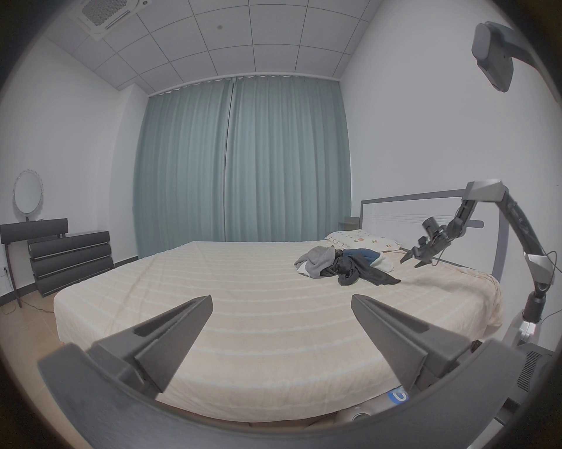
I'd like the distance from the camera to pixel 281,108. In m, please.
around 1.83m
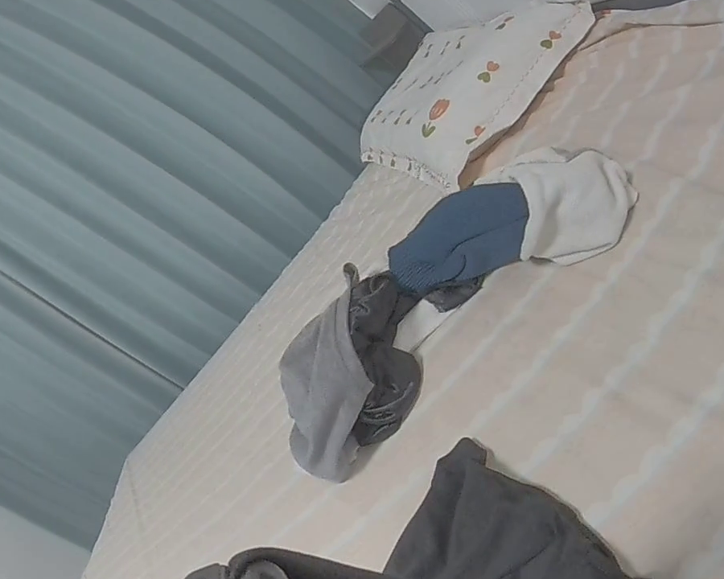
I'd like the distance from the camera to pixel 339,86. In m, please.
around 1.52m
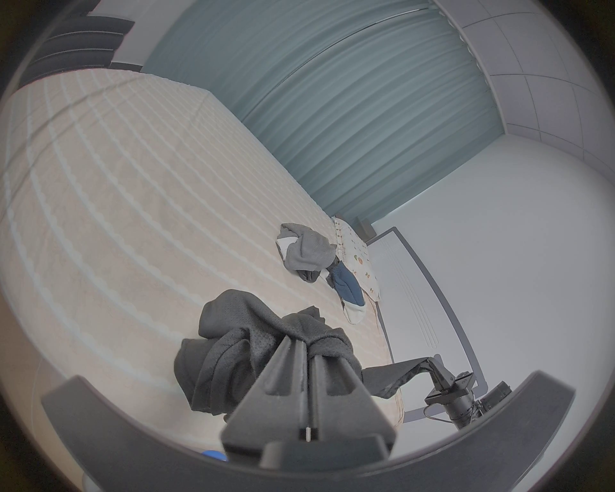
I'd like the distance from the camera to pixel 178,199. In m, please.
around 0.32m
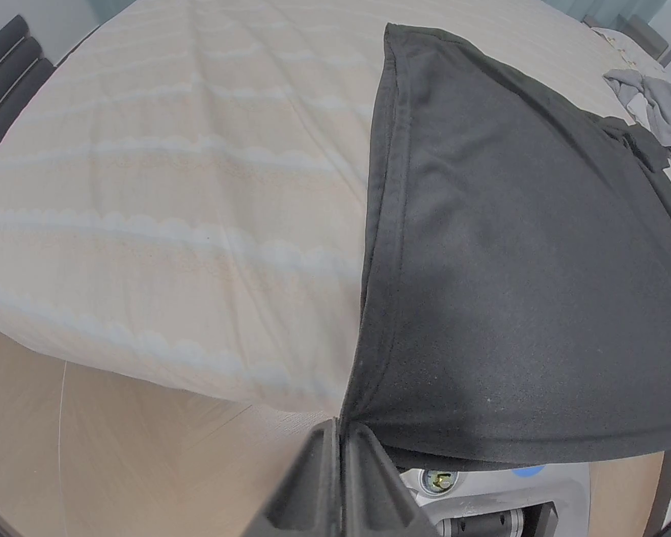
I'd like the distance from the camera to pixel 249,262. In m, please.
around 0.16m
